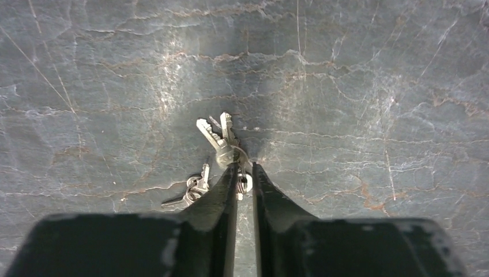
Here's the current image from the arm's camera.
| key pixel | (219, 141) |
